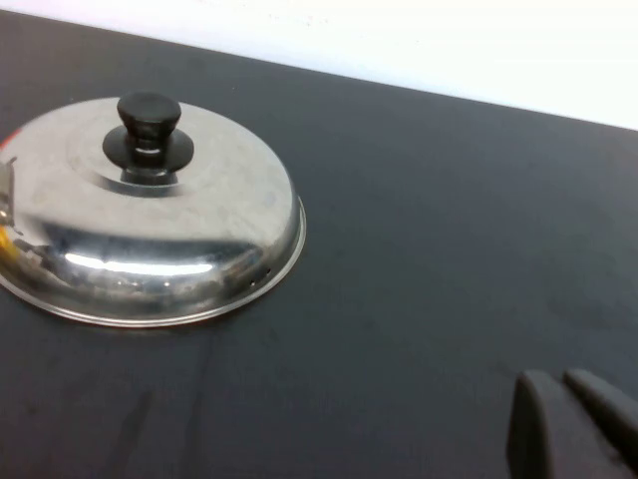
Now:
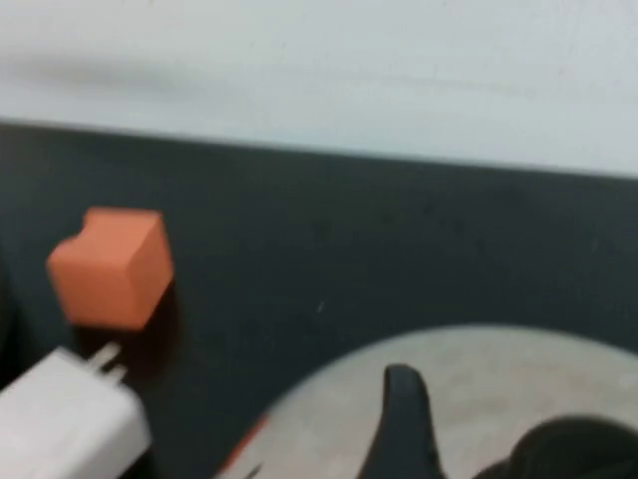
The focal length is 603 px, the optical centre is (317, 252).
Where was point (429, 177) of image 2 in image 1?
[146, 40]
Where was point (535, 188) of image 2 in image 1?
[208, 54]
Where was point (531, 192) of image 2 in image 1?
[205, 55]
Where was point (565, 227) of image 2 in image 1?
[216, 73]
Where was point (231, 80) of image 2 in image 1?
out of view
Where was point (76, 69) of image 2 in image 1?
out of view
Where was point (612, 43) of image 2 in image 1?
out of view
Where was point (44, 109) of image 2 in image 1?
out of view
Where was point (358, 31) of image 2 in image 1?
out of view
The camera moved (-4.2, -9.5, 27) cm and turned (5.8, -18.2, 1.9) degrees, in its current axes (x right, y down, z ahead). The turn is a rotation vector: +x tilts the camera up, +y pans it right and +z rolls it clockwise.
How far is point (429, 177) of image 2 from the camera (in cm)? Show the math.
In image 1: (146, 40)
Lens distortion: small
Corrected for the turn = (146, 40) rotated by (-5.8, 18.2, -1.9) degrees = (339, 116)
Shift in x = 339 - 429 = -90 px
Pixels from centre = 339 - 317 = 22 px
Depth = (focal length × move right - pixels from centre × move ahead) / shift = (603 × (-4.2) - 22 × 27) / (-90) = (-2532.6 - 594) / (-90) = -3126.6 / (-90) = 34.7 cm
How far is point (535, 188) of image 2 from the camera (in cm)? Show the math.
In image 1: (208, 54)
Lens distortion: small
Corrected for the turn = (208, 54) rotated by (-5.8, 18.2, -1.9) degrees = (396, 122)
Shift in x = 396 - 535 = -139 px
Pixels from centre = 396 - 317 = 79 px
Depth = (focal length × move right - pixels from centre × move ahead) / shift = (603 × (-4.2) - 79 × 27) / (-139) = (-2532.6 - 2133) / (-139) = -4665.6 / (-139) = 33.6 cm
